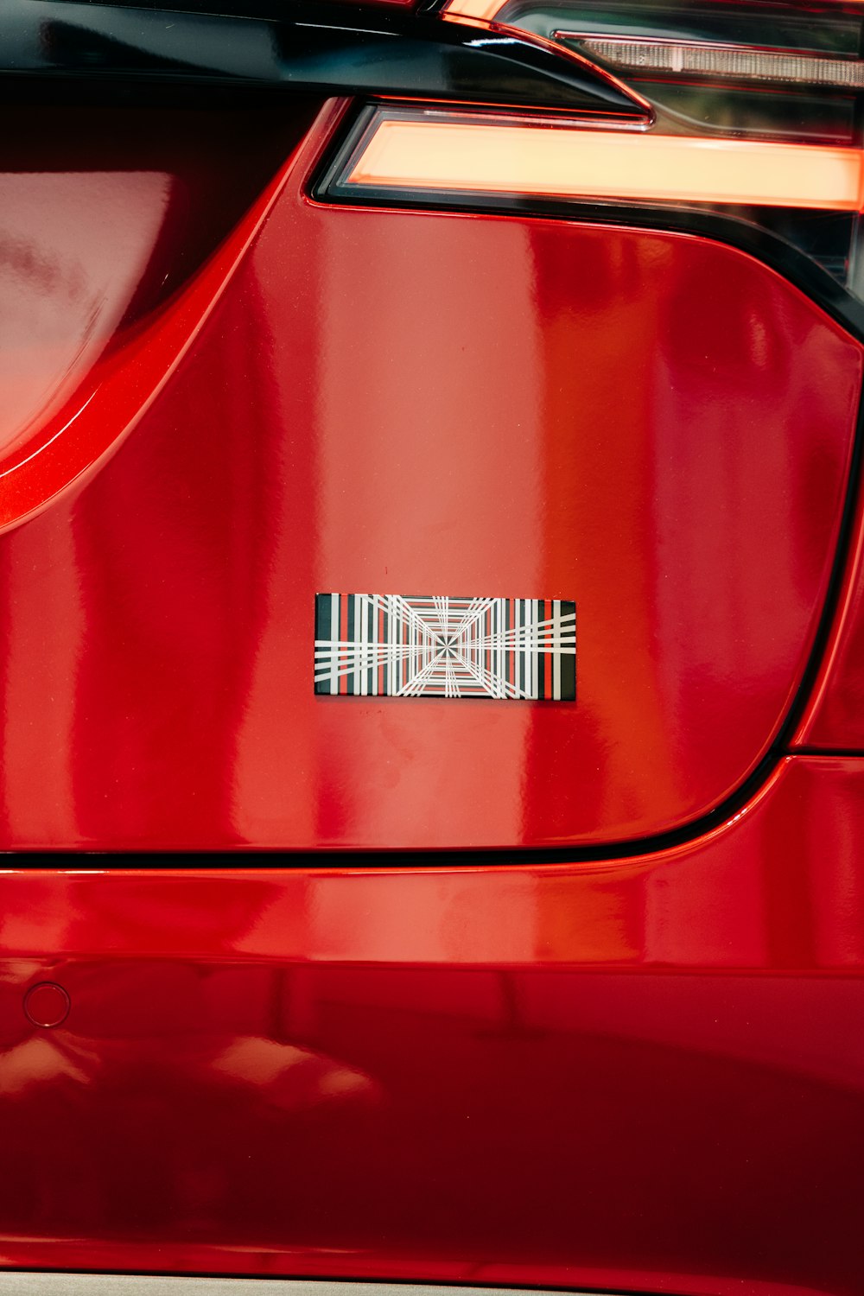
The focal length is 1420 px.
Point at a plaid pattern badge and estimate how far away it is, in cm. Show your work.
Position in the image: (444, 645)
Edges: (315, 643), (574, 651)
Size in the image = √((574 − 315)² + (651 − 643)²) = 259 px
Actual size ≈ 10.4 cm
Depth = focal length × actual size ÷ size in the image = 1420 × 10.4 ÷ 259 = 57.0 cm
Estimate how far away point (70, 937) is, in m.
0.56
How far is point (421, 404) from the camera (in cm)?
56.8
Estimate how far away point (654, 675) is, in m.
0.57
